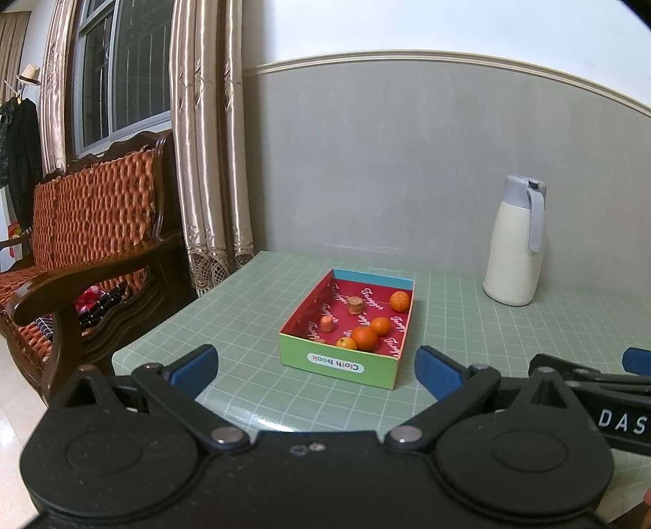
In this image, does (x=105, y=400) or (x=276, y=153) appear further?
(x=276, y=153)

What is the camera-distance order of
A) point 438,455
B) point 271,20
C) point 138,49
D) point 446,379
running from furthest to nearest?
1. point 138,49
2. point 271,20
3. point 446,379
4. point 438,455

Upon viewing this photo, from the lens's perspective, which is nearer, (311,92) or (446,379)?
(446,379)

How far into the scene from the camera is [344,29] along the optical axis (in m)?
0.598

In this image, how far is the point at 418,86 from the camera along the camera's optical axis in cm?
58.8

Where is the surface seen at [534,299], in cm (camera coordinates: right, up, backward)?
(49.1, -5.6, -56.6)

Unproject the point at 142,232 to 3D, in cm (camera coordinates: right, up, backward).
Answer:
(-55.0, 13.1, -82.0)

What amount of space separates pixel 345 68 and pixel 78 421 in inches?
32.01

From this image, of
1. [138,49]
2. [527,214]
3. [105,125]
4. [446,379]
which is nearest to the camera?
[446,379]

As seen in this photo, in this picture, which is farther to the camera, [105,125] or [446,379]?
[105,125]

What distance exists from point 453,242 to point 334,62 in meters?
0.549

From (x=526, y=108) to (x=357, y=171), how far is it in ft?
1.528

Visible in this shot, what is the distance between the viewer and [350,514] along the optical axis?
0.038 metres

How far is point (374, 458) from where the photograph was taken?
53mm

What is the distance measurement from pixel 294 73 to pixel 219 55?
8.63 inches

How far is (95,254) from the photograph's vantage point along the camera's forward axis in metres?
0.950

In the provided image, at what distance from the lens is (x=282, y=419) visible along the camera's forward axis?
1.076 feet

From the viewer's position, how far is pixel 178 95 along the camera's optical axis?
0.674m

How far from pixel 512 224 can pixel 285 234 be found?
60.4 cm

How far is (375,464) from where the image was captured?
0.169ft

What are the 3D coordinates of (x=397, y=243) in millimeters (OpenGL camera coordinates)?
(199, 80, -757)

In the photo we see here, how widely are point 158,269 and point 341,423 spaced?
0.747 metres

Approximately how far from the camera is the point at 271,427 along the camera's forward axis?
32.1 centimetres
